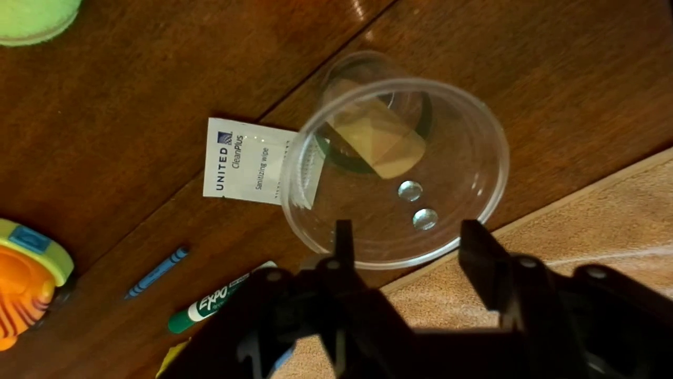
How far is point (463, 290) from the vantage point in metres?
0.374

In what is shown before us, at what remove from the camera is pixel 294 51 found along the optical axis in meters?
0.230

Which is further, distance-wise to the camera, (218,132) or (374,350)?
(218,132)

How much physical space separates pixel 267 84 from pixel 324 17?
0.053 meters

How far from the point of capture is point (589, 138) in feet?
0.942

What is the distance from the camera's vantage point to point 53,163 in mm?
259

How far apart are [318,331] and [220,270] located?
0.235 metres

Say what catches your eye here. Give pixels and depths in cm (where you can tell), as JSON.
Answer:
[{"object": "blue crayon", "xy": [157, 273], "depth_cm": 32.0}, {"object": "block", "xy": [381, 139]}, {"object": "sanitizing wipe packet", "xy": [247, 162], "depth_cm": 27.0}]

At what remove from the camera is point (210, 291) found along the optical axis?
34.9cm

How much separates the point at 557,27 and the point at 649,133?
0.415 ft

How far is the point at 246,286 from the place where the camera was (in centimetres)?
11.3

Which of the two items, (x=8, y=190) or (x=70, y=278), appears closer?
(x=8, y=190)

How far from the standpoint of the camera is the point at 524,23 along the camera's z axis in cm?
23.2

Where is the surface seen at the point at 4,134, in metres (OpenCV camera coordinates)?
(-0.211, -0.036, 0.244)

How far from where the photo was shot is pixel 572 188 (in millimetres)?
317

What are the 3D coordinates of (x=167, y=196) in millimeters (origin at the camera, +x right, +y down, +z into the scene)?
(-126, 3, 284)

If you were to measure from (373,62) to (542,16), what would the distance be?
10.4 centimetres

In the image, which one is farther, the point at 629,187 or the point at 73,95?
the point at 629,187
